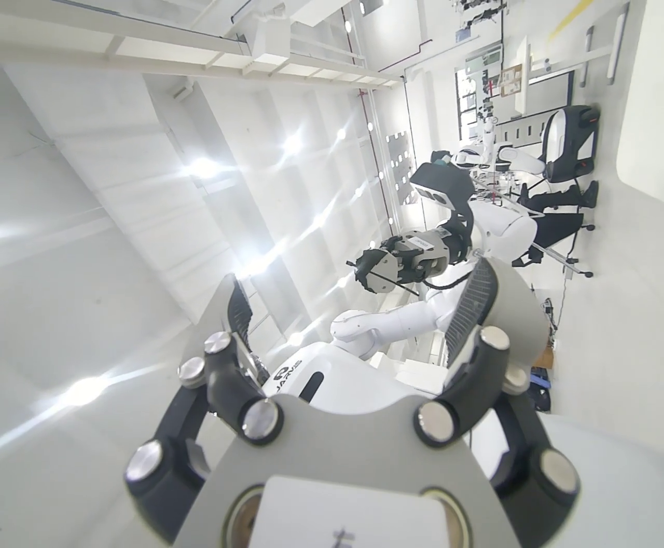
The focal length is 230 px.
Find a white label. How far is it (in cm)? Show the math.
Location: (298, 512)
Opposite edges: (259, 511), (444, 511)
Apparent span = 444 − 259 = 185 px
Actual span ≈ 3.5 cm
Distance from the camera = focal length × actual span ÷ apparent span = 230 × 3.5 ÷ 185 = 4.4 cm
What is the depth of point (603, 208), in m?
2.09
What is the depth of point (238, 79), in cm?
442.5
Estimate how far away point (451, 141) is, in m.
6.69
